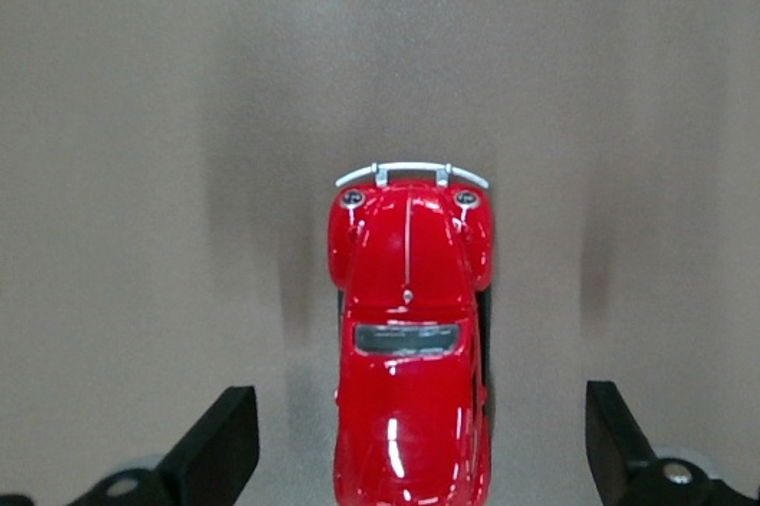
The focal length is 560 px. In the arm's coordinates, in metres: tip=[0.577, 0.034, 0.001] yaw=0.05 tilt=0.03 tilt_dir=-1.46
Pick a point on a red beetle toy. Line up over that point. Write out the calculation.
Red beetle toy: pixel (410, 358)
Spot straight below the gripper: (424, 395)
Offset right in the image ≈ -0.002 m
Offset up in the image ≈ 0.021 m
Image right, in the arm's axes = (cos(yaw), sin(yaw)) = (cos(0.05), sin(0.05)) = (0.999, 0.050)
Image up, in the arm's axes = (-sin(yaw), cos(yaw)) = (-0.050, 0.999)
Move = offset right * image right + offset up * image up = -0.002 * (0.999, 0.050) + 0.021 * (-0.050, 0.999) = (-0.003, 0.021) m
Target = tip + move = (0.577, 0.034) + (-0.003, 0.021) = (0.574, 0.055) m
Distance to move = sqrt((-0.003)^2 + 0.021^2) = 0.021 m
Lined up already (within 0.02 m)? 0.021 >= 0.02, so no
